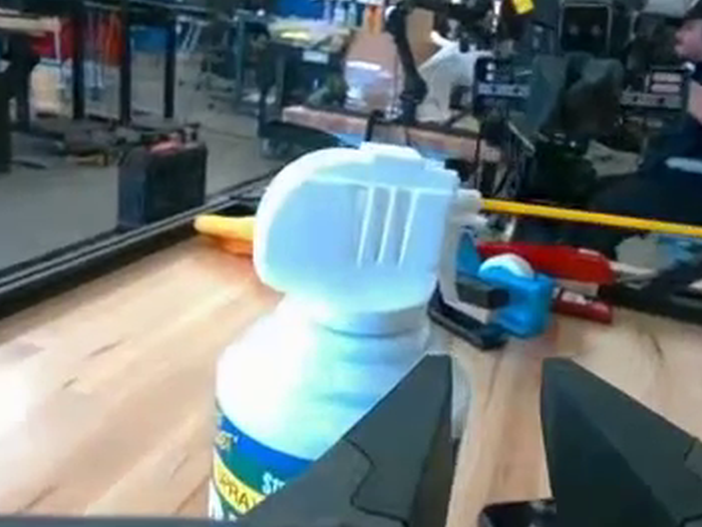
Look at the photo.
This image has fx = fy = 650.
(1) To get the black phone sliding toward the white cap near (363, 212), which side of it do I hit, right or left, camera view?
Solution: Right
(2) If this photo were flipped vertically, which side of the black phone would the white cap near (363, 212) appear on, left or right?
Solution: Left
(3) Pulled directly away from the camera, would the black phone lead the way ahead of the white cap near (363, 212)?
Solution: Yes
